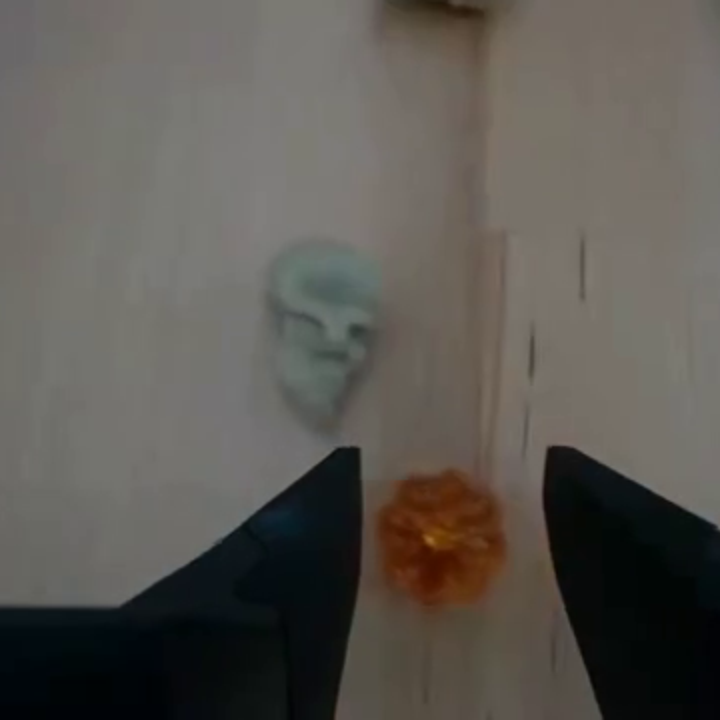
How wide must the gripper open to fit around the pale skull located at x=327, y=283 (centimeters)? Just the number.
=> 1.9
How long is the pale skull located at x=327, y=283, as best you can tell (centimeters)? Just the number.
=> 3.9
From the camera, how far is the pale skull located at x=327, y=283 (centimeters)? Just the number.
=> 13.2
